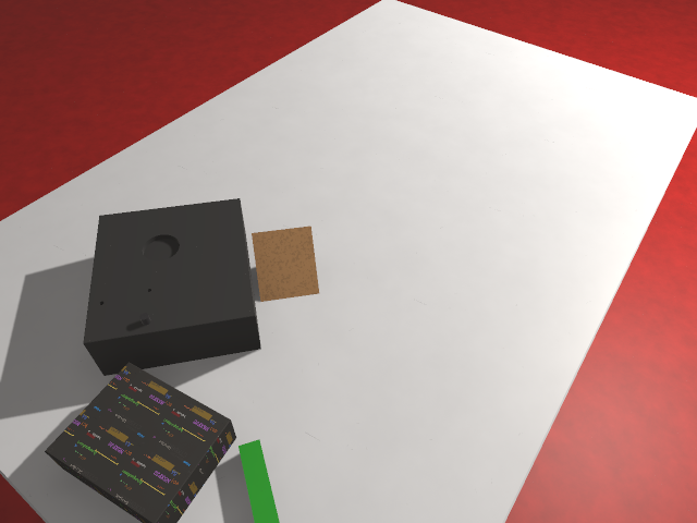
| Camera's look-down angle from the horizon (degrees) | 49 |
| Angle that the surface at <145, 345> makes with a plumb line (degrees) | 0 |
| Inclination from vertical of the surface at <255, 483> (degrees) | 90 |
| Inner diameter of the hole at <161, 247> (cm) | 4 |
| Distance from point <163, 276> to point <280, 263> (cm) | 14 |
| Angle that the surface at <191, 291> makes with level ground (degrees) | 0 |
